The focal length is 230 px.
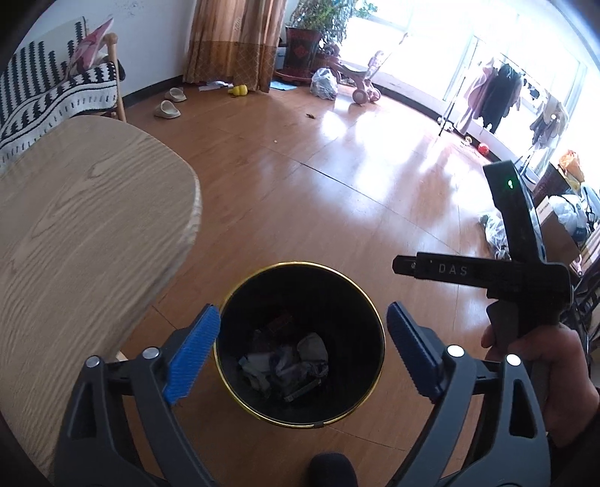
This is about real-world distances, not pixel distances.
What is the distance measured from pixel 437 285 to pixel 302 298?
550 millimetres

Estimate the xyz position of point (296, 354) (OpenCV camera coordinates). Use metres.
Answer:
(-0.008, 0.241, 0.459)

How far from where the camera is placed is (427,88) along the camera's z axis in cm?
207.0

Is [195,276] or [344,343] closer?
[344,343]

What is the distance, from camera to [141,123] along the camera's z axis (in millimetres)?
1028

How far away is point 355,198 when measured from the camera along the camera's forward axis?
2.915ft

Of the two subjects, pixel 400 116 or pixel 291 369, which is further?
pixel 400 116

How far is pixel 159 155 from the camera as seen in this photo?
0.580ft

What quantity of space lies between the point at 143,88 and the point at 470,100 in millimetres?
2827

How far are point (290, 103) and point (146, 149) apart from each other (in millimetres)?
1546

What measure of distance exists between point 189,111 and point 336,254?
4.191 ft

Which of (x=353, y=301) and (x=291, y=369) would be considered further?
(x=291, y=369)

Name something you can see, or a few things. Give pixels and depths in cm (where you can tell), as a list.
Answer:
- bin (225,371): 25.2 cm
- light wooden table (75,232)
- rack (495,94)
- yellow toy (239,90): 137.1 cm
- potted plant (304,49): 156.0 cm
- black-and-white striped cover (45,94)

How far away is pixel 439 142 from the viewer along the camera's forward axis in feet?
5.565

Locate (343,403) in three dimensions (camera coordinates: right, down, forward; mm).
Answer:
(65, 243, 284)

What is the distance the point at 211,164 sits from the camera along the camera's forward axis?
0.863 m

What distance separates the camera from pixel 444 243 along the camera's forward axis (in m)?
0.847

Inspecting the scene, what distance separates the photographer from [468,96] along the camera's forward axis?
4.476 ft
